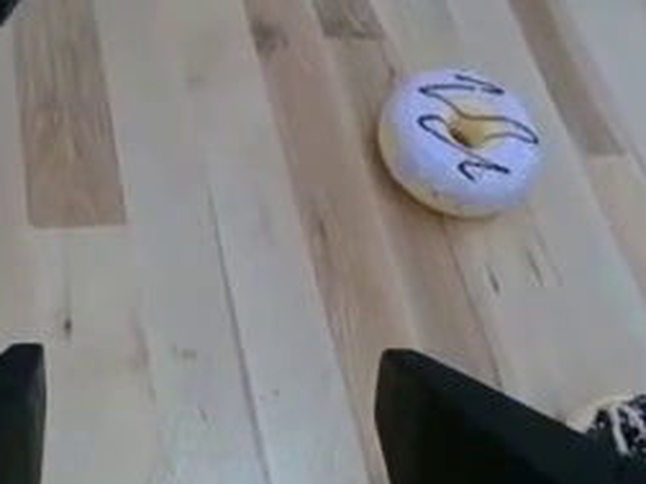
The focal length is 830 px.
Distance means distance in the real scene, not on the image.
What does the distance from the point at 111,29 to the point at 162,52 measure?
1.22 inches

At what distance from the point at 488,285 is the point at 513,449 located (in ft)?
1.207

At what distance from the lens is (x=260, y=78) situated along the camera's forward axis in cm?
45.8

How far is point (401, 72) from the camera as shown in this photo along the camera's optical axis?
19.53 inches

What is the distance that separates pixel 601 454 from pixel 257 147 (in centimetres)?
36.4

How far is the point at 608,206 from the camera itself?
499mm

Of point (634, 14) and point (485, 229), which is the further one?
point (634, 14)

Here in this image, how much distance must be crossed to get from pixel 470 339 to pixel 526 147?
4.17 inches

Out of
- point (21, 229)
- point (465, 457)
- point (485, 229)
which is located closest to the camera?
point (465, 457)

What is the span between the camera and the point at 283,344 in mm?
386

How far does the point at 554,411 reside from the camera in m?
0.422

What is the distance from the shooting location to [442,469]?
3.66 inches

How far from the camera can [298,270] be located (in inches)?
16.07

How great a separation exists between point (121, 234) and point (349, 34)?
0.645 feet

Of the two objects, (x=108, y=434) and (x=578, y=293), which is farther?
(x=578, y=293)

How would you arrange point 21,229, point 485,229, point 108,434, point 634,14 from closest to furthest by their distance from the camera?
point 108,434
point 21,229
point 485,229
point 634,14

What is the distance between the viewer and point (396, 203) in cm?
44.9

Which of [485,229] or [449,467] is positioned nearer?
[449,467]

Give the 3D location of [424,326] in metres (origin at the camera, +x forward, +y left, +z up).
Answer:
(0.418, -0.046, -0.041)

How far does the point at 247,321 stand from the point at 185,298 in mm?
30

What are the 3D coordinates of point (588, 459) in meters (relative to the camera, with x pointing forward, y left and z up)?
(0.080, -0.023, -0.019)

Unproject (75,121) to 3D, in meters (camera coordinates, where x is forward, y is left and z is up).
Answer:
(0.403, 0.124, 0.061)

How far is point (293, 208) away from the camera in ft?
1.393
